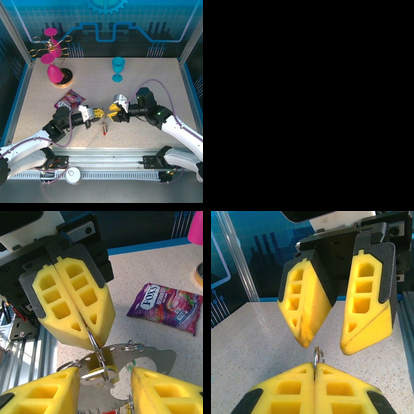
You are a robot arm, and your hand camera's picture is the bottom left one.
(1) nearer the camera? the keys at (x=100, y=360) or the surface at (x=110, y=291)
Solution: keys at (x=100, y=360)
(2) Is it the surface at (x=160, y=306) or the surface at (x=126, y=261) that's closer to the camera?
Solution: surface at (x=160, y=306)
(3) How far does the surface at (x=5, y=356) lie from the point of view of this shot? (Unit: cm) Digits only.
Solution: 37.6
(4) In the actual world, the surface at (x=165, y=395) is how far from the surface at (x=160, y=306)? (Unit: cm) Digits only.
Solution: 35.8
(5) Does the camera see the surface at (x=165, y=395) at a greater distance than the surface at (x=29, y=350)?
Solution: Nope
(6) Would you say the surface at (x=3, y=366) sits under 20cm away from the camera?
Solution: Nope
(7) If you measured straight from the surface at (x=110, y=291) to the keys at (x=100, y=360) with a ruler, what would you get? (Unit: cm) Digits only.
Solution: 41.2
